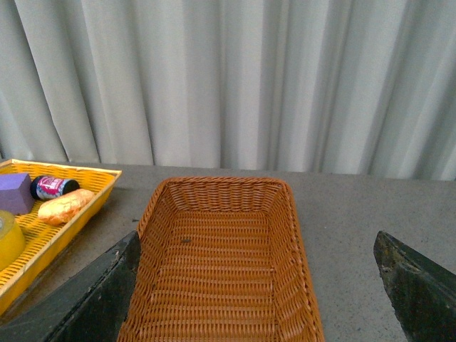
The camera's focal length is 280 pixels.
* **the basket at [224, 274] side relative to gripper (left/right):** left
* **EE vertical move in image to aim at the basket at [224, 274]:** down
* **the basket at [224, 274] z-depth (cm):** 41.1
